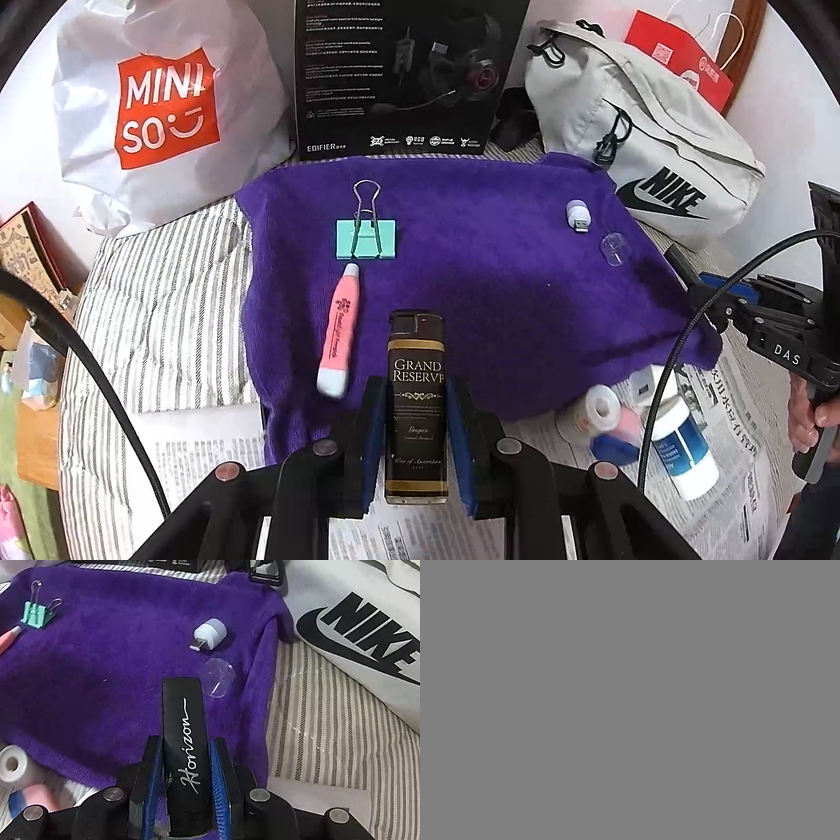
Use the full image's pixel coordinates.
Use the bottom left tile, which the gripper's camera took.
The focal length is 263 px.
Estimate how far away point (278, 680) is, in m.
0.228
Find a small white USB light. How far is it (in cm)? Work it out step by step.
Position in the image: (209, 631)
Edge pixels: (193, 650), (221, 622)
Span in the image = √((221 - 193)² + (650 - 622)²) = 40 px
Actual span ≈ 3.6 cm
Distance from the camera = focal length × actual span / span in the image = 263 × 3.6 / 40 = 23.7 cm
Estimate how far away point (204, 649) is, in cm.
23.9
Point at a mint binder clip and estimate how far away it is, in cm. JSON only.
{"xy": [36, 615], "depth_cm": 26.2}
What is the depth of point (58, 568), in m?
0.288
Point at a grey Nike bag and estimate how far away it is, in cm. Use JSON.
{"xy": [386, 608], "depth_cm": 15.1}
